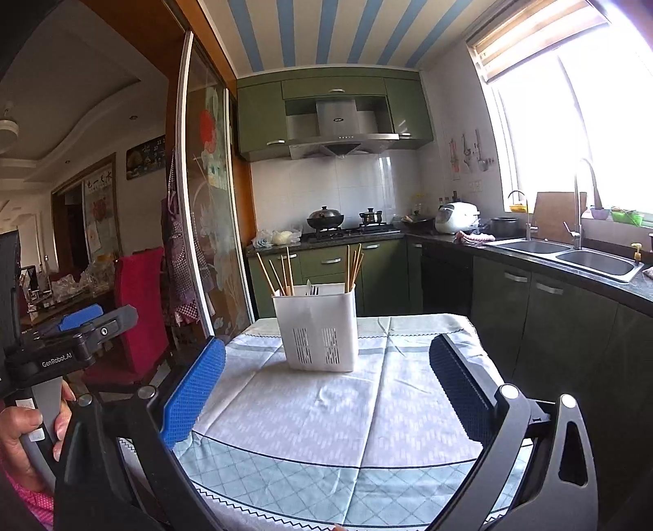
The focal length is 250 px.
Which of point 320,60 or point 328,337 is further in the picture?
point 320,60

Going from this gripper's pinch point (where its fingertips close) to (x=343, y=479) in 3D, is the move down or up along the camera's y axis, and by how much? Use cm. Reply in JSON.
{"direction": "down", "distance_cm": 21.0}

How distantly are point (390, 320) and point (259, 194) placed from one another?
210.3 centimetres

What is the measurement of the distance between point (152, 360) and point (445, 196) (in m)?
2.534

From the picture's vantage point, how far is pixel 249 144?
188.9 cm

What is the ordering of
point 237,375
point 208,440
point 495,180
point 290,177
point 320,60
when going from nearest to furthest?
point 208,440 → point 237,375 → point 495,180 → point 320,60 → point 290,177

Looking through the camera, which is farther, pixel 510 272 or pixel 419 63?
pixel 419 63

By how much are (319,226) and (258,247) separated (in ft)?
1.811

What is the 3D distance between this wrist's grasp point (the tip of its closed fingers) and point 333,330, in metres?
0.307

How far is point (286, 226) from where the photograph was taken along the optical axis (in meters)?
2.438

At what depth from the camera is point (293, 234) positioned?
85.96 inches

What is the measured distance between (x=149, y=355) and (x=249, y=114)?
1.989m

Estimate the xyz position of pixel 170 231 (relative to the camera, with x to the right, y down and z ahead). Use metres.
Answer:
(-0.834, -0.207, 1.175)

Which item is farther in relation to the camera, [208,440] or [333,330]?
[333,330]

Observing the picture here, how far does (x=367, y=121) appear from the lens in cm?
226.6

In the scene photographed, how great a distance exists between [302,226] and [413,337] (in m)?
2.042

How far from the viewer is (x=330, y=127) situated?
1.992 metres

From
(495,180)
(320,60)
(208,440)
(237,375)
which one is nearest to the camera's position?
(208,440)

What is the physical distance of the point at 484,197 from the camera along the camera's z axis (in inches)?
62.41

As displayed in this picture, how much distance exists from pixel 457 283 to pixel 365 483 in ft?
4.234

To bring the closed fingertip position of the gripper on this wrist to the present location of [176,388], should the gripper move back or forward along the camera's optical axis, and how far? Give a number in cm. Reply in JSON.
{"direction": "back", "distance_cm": 5.6}

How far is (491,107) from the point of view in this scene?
4.043 feet

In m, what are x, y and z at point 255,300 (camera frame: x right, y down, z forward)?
(-0.566, 0.247, 2.003)

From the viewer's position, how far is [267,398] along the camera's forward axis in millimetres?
390

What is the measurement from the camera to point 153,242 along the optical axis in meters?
2.410

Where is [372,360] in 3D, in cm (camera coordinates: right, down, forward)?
(9.6, 18.1, 47.3)

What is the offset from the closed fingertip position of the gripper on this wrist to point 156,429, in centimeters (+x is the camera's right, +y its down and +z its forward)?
(-5.1, 1.1, -7.9)
